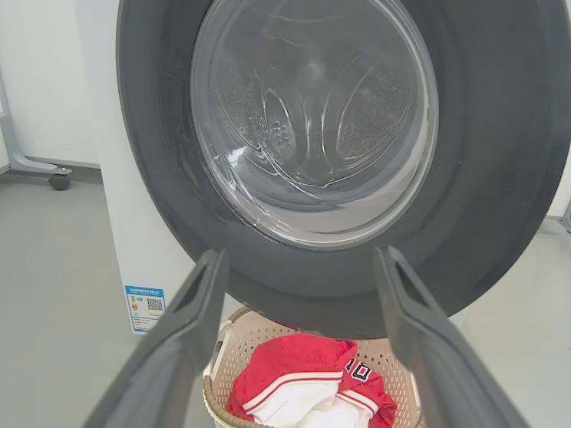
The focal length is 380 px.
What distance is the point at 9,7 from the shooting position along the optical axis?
40.25 inches

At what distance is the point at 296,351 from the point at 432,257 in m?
0.277

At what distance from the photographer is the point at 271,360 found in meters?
0.518

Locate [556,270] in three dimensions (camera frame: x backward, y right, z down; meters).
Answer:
(-1.224, 0.923, 0.193)

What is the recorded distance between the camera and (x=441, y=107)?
32.2 cm

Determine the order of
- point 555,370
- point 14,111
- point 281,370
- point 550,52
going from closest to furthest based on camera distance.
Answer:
point 550,52 → point 281,370 → point 555,370 → point 14,111

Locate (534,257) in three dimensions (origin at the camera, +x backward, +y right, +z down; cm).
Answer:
(-127.2, 87.7, 15.3)

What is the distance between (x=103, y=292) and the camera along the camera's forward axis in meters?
0.706

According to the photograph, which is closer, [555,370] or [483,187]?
[483,187]

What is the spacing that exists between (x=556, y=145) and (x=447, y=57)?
11.1 centimetres

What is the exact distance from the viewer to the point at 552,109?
255mm

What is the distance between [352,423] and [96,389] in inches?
14.66

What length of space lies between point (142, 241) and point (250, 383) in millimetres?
285

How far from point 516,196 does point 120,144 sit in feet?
1.632

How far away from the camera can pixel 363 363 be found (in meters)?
0.570

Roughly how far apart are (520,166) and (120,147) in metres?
0.497

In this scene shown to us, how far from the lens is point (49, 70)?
3.560ft

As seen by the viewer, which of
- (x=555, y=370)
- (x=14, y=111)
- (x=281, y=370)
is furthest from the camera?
(x=14, y=111)

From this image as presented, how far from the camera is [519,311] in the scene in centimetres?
98.4

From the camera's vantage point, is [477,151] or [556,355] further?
[556,355]

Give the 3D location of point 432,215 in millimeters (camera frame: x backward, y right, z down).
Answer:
(-339, 136, 2)

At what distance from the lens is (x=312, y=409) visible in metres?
0.513

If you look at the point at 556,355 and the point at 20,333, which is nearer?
the point at 20,333
